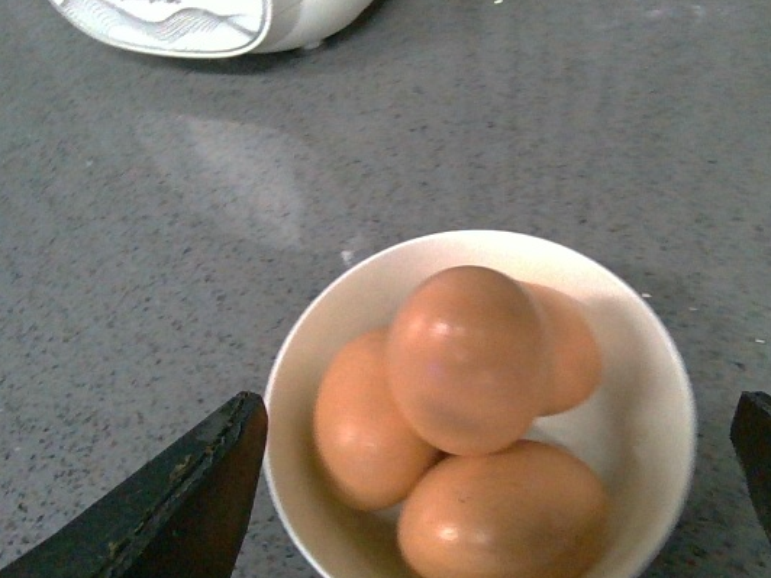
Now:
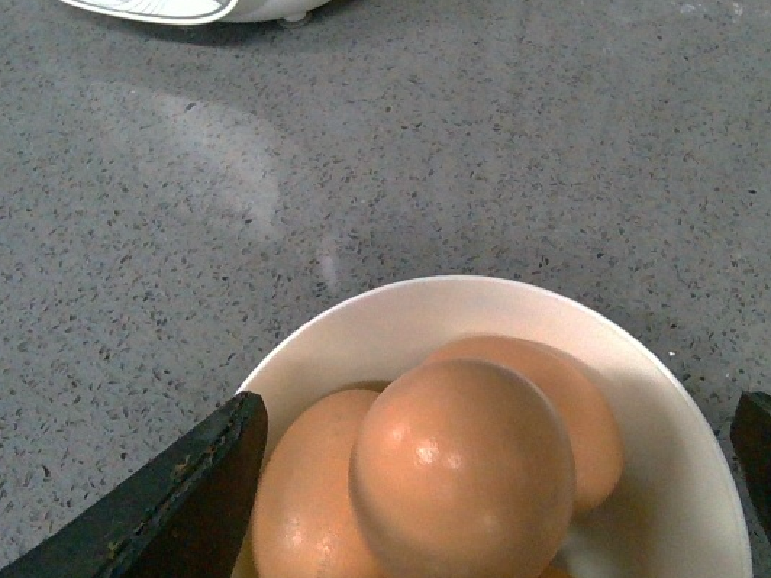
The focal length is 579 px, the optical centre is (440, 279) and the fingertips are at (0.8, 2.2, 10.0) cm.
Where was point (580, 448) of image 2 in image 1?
[564, 353]
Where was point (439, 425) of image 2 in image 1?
[450, 307]
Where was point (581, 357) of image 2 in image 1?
[566, 290]
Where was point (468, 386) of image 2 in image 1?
[470, 281]
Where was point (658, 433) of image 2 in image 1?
[628, 344]
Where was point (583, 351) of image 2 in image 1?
[566, 285]
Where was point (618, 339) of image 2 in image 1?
[593, 272]
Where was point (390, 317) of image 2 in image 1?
[404, 272]
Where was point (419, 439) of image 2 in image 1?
[435, 319]
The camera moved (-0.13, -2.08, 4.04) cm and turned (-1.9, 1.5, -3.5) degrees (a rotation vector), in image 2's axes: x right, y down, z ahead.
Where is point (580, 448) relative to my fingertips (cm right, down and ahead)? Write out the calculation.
Same point in image 1: (564, 353)
Lens distortion: small
Corrected for the turn = (564, 353) rotated by (1.9, -1.5, 3.5) degrees = (544, 340)
Disparity in y = 340 - 448 = -108 px
Pixels from centre = 340 - 279 = 61 px
Depth = (focal length * move down - pixels from centre * move ahead) / disparity = (579 * (-2.08) - 61 * 4.04) / (-108) = (-1204.32 - 246.44) / (-108) = -1450.76 / (-108) = 13.4 cm
Right of the camera = (x - centre x) * depth / focal length = (580 - 440) * 13.4 / 579 = 3.2 cm
Down from the camera = (y - centre y) * depth / focal length = (448 - 279) * 13.4 / 579 = 3.9 cm
From the fingertips = (right, down, depth) - fingertips = (3.2, 3.9, 13.4) - (0.8, 2.2, 10.0) = (2.4, 1.7, 3.4) cm
Between the fingers? no
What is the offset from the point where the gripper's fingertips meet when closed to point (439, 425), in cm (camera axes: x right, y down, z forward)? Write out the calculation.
Same point in image 1: (450, 307)
Lens distortion: small
Corrected for the turn = (450, 307) rotated by (1.9, -1.5, 3.5) degrees = (434, 288)
Disparity in y = 288 - 425 = -137 px
Pixels from centre = 288 - 279 = 9 px
Depth = (focal length * move down - pixels from centre * move ahead) / disparity = (579 * (-2.08) - 9 * 4.04) / (-137) = (-1204.32 - 36.36) / (-137) = -1240.68 / (-137) = 9.1 cm
Right of the camera = (x - centre x) * depth / focal length = (439 - 440) * 9.1 / 579 = 0.0 cm
Down from the camera = (y - centre y) * depth / focal length = (425 - 279) * 9.1 / 579 = 2.3 cm
From the fingertips = (right, down, depth) - fingertips = (0.0, 2.3, 9.1) - (0.8, 2.2, 10.0) = (-0.8, 0.1, -0.9) cm
Between the fingers? yes
